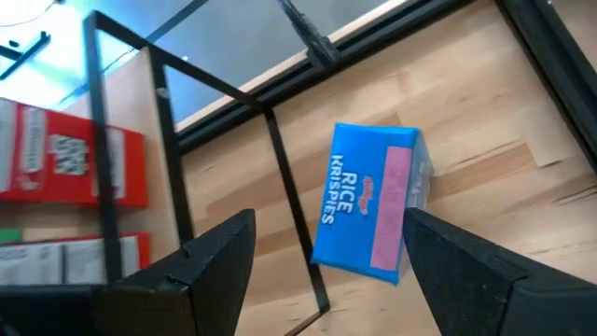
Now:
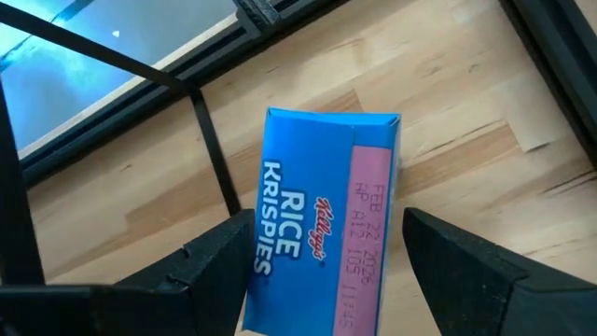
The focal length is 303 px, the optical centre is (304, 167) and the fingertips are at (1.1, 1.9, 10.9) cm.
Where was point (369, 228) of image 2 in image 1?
[396, 196]
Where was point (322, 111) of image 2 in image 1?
[371, 125]
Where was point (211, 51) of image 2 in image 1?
[285, 80]
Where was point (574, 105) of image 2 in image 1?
[581, 129]
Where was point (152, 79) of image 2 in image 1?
[238, 100]
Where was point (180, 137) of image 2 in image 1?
[253, 147]
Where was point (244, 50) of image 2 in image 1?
[311, 80]
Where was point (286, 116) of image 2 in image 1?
[348, 127]
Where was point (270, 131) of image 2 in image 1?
[337, 136]
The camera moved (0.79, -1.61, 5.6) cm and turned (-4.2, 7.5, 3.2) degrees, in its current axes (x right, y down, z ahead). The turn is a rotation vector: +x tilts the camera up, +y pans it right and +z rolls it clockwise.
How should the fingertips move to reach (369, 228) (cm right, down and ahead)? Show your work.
In image 1: (396, 196)
Lens distortion: small
Without the rotation = (396, 196) rotated by (4.2, -7.5, -3.2) degrees = (355, 169)
Parallax in y = 169 - 228 = -59 px
Pixels from centre = 169 - 167 = 2 px
Depth = (focal length × move down - pixels from centre × move ahead) / parallax = (303 × (-1.61) - 2 × 5.6) / (-59) = (-487.83 - 11.2) / (-59) = -499.03 / (-59) = 8.5 cm
Right of the camera = (x - centre x) × depth / focal length = (369 - 304) × 8.5 / 303 = 1.8 cm
Down from the camera = (y - centre y) × depth / focal length = (228 - 167) × 8.5 / 303 = 1.7 cm
Offset = (right, down, depth) - fingertips = (1.8, 1.7, 8.5) - (1.1, 1.9, 10.9) = (0.7, -0.2, -2.4) cm
Between the fingers? yes
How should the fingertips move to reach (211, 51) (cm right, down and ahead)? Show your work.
In image 1: (285, 80)
Lens distortion: small
Without the rotation = (285, 80) rotated by (4.2, -7.5, -3.2) degrees = (238, 56)
Parallax in x = 238 - 211 = 27 px
Pixels from centre = 238 - 304 = -66 px
Depth = (focal length × move right - pixels from centre × move ahead) / parallax = (303 × 0.79 - (-66) × 5.6) / 27 = (239.37 - (-369.6)) / 27 = 608.97 / 27 = 22.6 cm
Right of the camera = (x - centre x) × depth / focal length = (211 - 304) × 22.6 / 303 = -6.9 cm
Down from the camera = (y - centre y) × depth / focal length = (51 - 167) × 22.6 / 303 = -8.7 cm
Offset = (right, down, depth) - fingertips = (-6.9, -8.7, 22.6) - (1.1, 1.9, 10.9) = (-8.0, -10.6, 11.7) cm
Between the fingers? no
